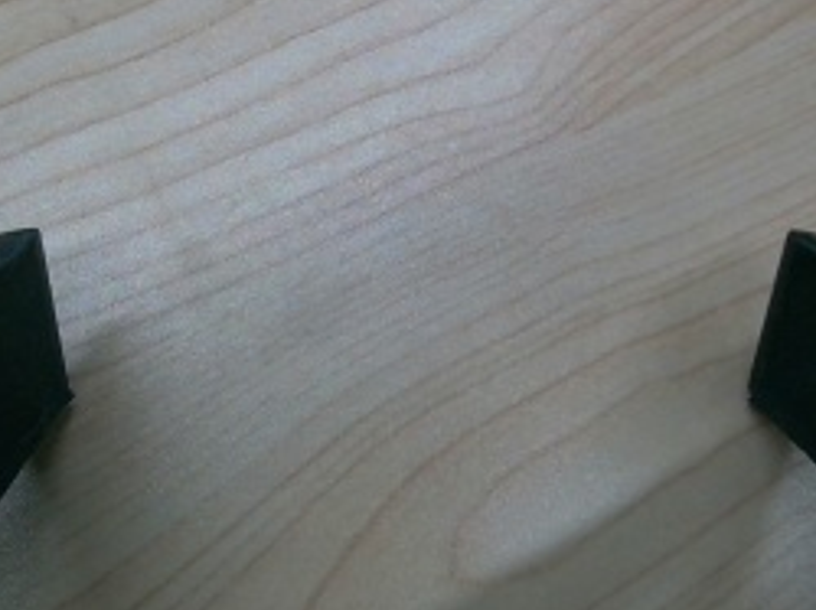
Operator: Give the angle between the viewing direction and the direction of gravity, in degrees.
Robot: 20
